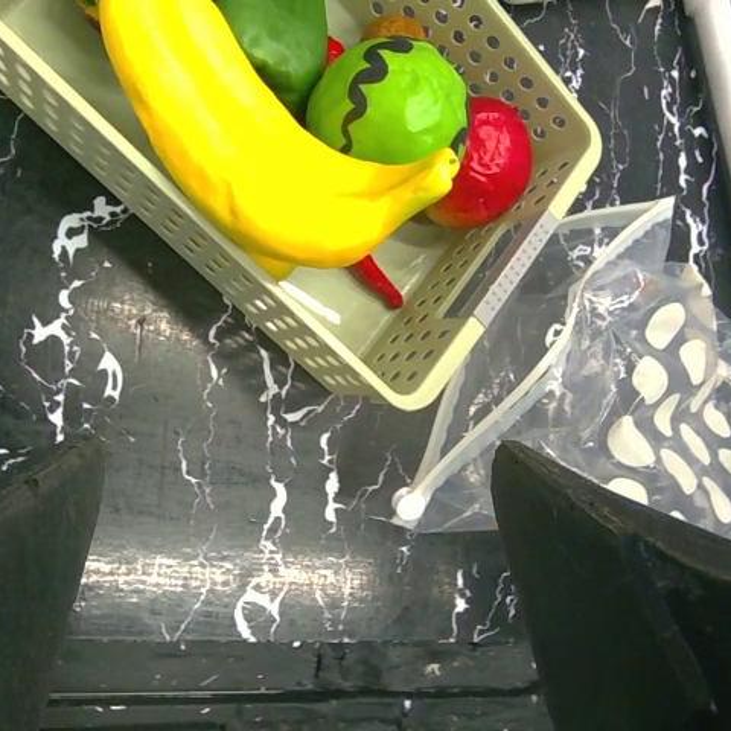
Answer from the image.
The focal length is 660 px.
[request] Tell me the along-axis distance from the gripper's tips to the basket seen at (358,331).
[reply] Roughly 191 millimetres
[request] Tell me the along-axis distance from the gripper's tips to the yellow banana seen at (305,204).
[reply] Roughly 136 millimetres
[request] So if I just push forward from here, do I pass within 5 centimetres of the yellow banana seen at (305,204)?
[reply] Yes
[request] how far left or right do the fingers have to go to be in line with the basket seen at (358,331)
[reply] 35 millimetres right
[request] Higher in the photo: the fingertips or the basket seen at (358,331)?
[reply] The basket seen at (358,331)
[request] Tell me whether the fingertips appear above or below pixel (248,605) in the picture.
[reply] Above
